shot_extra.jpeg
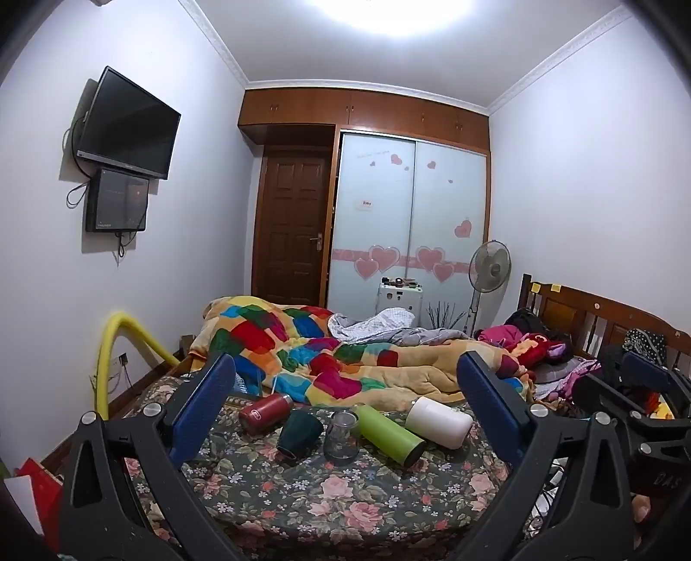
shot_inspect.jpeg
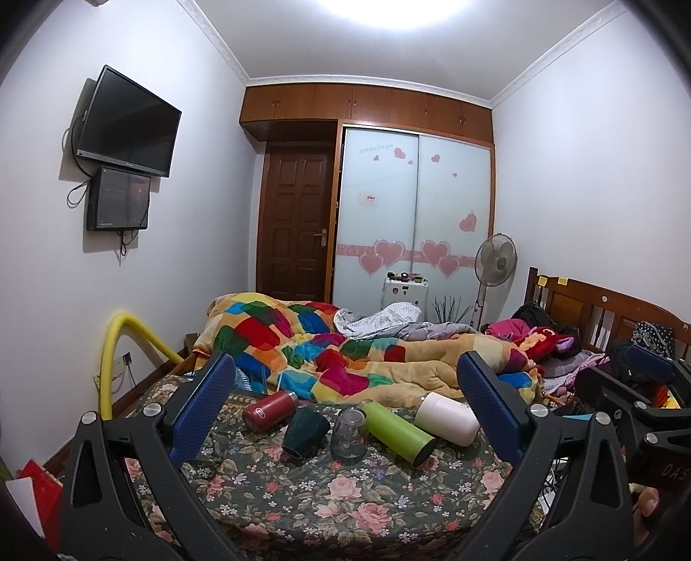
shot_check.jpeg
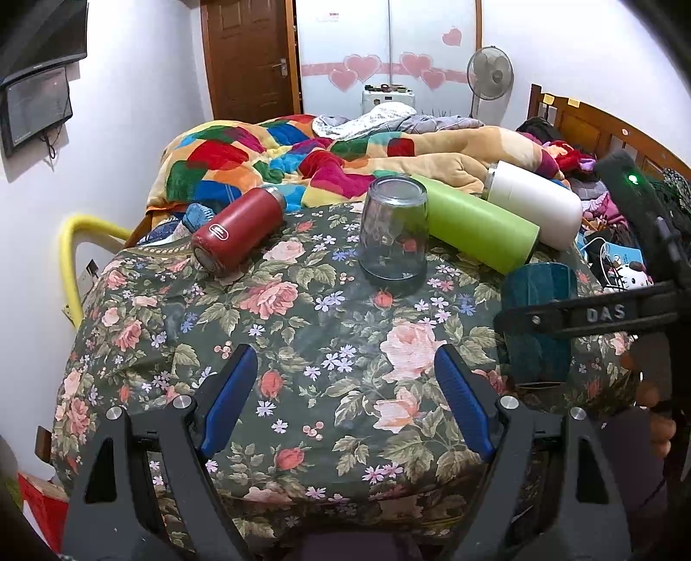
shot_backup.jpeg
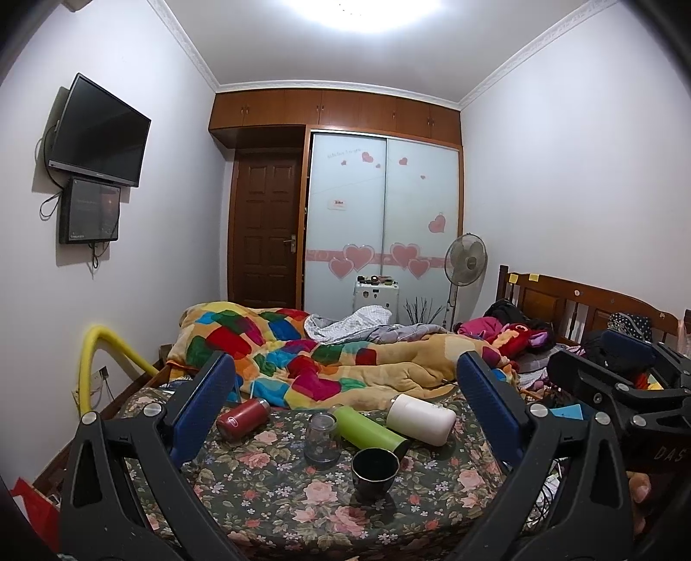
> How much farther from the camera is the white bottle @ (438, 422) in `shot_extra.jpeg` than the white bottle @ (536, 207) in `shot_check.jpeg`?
20.0 cm
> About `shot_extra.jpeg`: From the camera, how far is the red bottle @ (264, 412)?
48.0 cm
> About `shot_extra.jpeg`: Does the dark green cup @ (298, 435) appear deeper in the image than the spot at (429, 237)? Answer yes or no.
no
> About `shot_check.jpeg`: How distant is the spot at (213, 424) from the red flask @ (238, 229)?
23.0 cm
